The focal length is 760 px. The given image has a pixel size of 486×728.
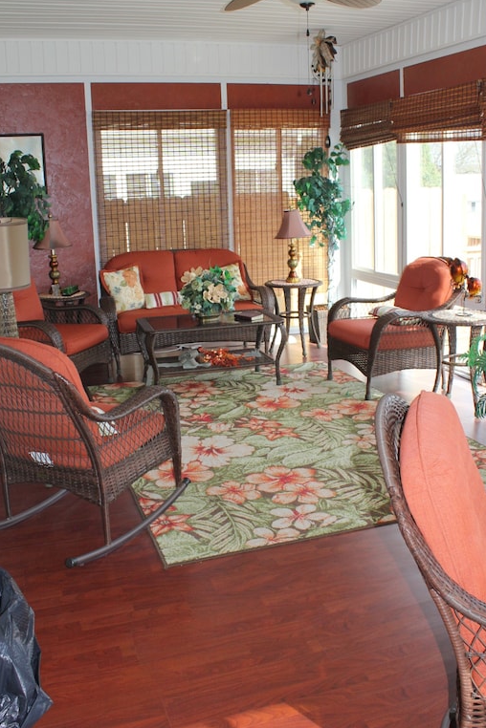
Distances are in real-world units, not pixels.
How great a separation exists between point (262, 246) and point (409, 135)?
6.28ft

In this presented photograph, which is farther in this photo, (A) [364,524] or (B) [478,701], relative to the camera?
(A) [364,524]

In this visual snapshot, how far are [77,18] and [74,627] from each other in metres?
4.84

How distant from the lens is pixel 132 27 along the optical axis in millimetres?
6302

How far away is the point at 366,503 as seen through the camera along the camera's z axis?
12.3 ft

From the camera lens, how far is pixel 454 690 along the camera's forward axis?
2.35 m

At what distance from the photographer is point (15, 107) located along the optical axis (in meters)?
6.81

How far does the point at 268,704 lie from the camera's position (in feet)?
7.83

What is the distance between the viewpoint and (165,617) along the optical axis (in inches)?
113

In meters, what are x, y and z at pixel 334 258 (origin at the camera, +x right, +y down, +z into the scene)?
(0.97, -1.12, 8.03)

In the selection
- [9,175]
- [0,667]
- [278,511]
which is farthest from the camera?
[9,175]

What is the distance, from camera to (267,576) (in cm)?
312

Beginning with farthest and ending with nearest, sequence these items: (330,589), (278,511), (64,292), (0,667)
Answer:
(64,292) → (278,511) → (330,589) → (0,667)

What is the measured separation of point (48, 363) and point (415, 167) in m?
4.60

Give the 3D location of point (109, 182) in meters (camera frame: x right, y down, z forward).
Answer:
(-1.26, -1.72, 7.17)

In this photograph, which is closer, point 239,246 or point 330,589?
point 330,589

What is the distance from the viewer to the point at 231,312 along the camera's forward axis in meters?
5.97

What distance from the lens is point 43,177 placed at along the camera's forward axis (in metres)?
6.99

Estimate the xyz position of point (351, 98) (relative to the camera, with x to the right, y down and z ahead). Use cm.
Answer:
(109, -267, 756)

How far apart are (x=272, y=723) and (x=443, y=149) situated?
5.06m

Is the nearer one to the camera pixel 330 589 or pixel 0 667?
pixel 0 667

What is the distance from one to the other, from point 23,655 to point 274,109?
6578 mm

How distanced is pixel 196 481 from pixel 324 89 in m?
5.04
